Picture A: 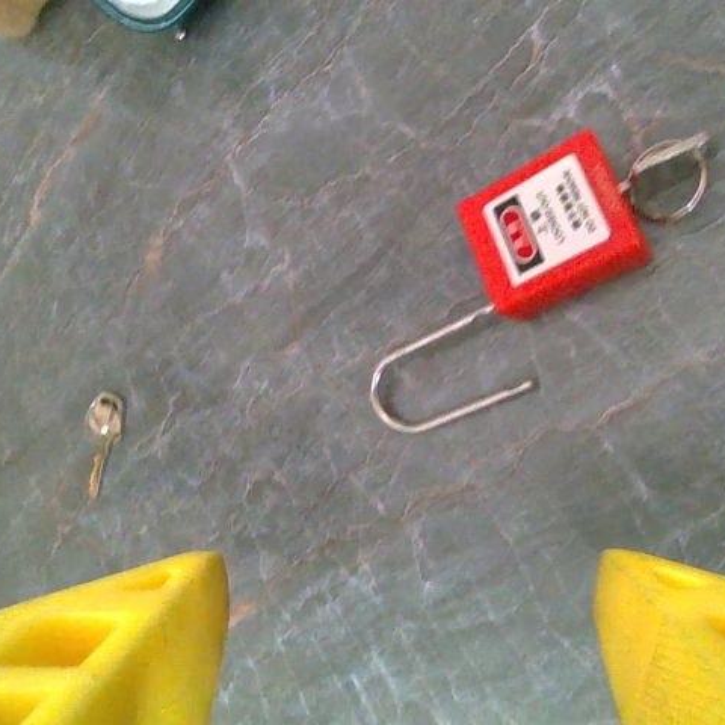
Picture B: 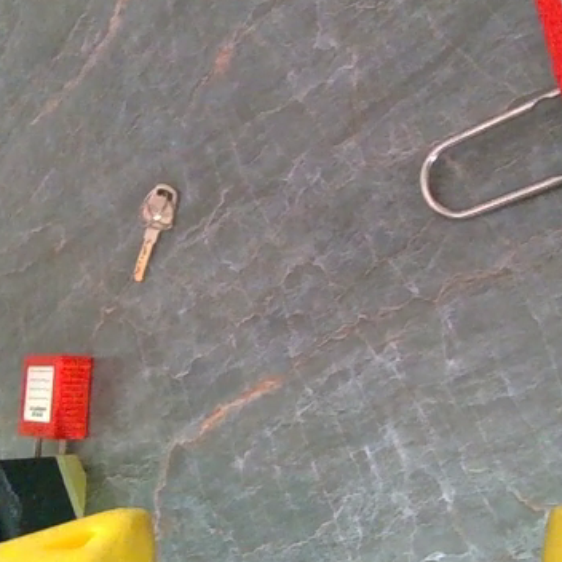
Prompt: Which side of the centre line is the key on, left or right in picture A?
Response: Left

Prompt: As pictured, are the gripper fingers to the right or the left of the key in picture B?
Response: Right

